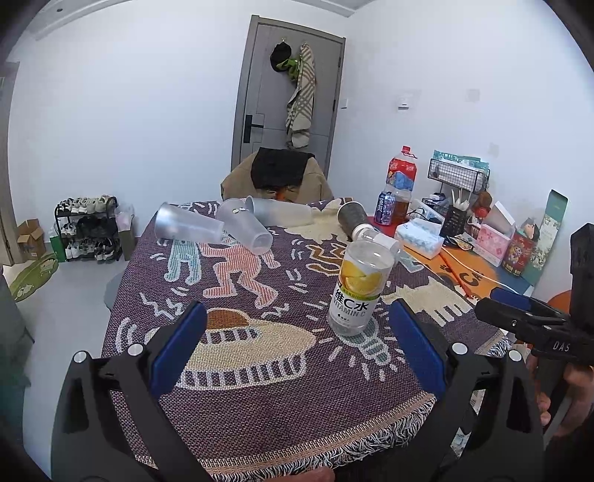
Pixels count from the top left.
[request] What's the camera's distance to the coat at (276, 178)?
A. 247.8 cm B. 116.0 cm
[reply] B. 116.0 cm
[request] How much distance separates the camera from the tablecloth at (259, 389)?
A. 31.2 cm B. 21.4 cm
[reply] B. 21.4 cm
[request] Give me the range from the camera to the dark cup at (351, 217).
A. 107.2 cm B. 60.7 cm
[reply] B. 60.7 cm
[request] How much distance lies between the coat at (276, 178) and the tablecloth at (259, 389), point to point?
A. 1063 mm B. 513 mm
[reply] A. 1063 mm
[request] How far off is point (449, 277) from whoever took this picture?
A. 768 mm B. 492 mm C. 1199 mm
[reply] B. 492 mm
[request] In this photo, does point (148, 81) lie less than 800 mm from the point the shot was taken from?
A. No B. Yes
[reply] A. No
